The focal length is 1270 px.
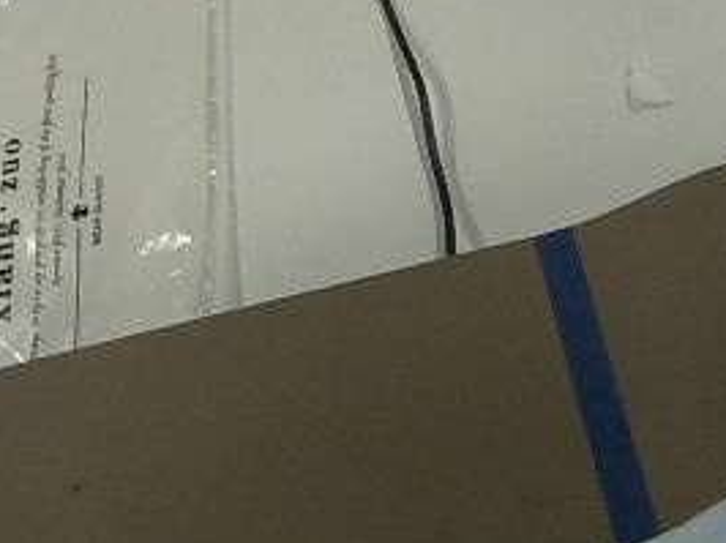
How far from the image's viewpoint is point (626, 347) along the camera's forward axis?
0.309 metres

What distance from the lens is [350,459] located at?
31.4cm

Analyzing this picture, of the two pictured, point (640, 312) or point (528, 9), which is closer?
point (640, 312)

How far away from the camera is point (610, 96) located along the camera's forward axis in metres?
0.465

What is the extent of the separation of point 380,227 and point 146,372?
0.146m

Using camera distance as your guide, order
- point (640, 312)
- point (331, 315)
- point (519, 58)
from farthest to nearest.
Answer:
1. point (519, 58)
2. point (331, 315)
3. point (640, 312)

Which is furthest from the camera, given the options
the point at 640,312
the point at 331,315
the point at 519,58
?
the point at 519,58

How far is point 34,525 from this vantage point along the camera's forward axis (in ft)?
1.073

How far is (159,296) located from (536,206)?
0.464ft

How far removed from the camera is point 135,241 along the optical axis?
0.484 metres

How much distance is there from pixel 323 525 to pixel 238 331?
58 millimetres

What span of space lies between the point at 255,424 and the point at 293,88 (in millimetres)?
209

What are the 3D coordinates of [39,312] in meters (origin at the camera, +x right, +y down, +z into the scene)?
(-0.122, 0.015, 0.478)

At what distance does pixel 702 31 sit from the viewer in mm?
468

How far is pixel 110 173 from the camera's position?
502 mm

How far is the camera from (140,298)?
1.543ft

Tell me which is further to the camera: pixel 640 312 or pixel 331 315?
pixel 331 315

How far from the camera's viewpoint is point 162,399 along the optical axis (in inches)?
13.15

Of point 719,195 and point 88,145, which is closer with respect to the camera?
point 719,195

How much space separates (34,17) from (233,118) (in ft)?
0.391

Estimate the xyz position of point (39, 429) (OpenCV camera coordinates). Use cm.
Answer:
(-8.6, 4.2, 33.9)

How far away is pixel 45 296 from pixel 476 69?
186 millimetres

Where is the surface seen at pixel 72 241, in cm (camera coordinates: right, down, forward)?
(-11.3, -1.2, 49.1)
